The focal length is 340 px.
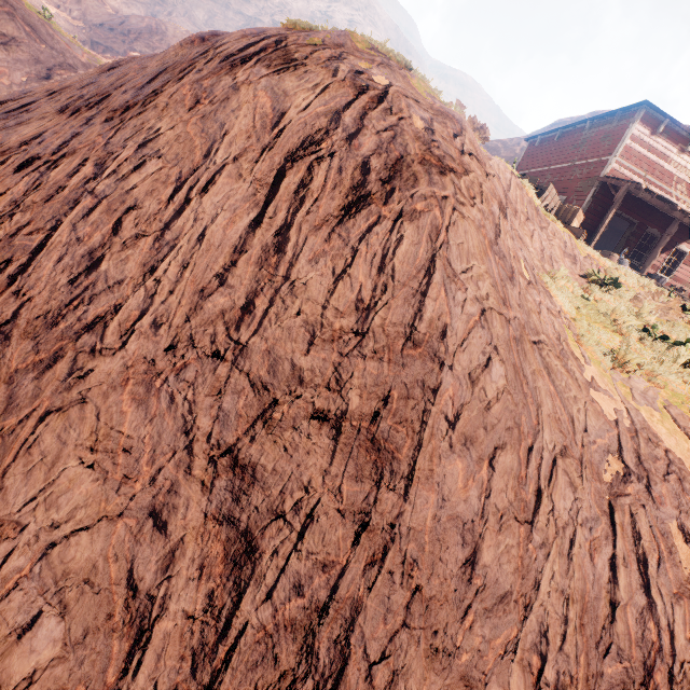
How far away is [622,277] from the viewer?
980cm

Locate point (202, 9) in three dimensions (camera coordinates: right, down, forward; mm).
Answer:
(-27794, -65342, 67125)

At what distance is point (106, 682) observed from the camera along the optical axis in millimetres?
2404

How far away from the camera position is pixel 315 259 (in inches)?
124

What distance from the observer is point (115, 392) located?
291 centimetres

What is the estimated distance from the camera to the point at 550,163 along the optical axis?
19.2 metres

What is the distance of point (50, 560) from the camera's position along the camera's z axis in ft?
8.32

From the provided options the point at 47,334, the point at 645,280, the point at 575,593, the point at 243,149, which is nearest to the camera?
the point at 575,593

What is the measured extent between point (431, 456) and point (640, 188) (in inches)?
655

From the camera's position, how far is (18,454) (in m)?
2.74

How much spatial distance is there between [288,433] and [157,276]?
196 cm

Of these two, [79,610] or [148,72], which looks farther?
[148,72]

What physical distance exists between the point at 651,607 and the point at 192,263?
5053 millimetres

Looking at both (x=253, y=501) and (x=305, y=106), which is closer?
(x=253, y=501)

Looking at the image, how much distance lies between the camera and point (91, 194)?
3809mm

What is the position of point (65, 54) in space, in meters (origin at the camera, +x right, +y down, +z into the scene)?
(-18.51, -19.23, 22.83)

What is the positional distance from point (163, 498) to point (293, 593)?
4.06 feet

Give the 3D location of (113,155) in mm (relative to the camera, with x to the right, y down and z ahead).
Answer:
(-2734, -2237, 4078)

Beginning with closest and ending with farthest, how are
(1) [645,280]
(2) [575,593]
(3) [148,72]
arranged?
(2) [575,593], (3) [148,72], (1) [645,280]

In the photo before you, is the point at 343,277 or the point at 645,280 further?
the point at 645,280

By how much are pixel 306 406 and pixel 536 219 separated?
8.89m

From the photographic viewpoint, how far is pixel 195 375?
2947mm

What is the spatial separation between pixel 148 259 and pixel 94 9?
268 ft
